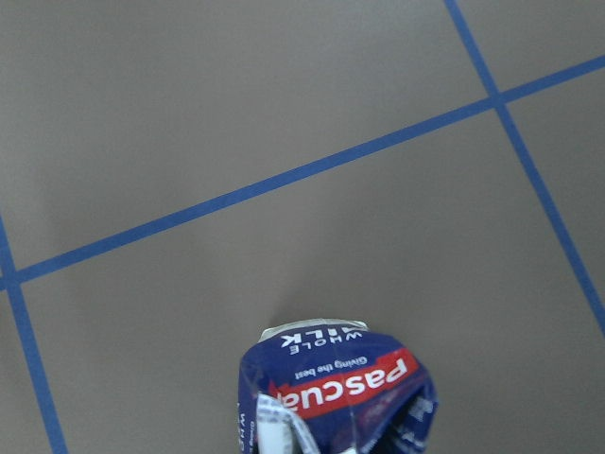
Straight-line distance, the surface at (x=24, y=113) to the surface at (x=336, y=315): 29 cm.
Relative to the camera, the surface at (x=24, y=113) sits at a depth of 34 cm.
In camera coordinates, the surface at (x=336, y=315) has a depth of 33 cm.
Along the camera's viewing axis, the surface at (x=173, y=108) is 35 cm out.
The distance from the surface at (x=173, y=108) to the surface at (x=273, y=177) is 10 cm.
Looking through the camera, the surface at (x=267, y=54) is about 36 cm away.
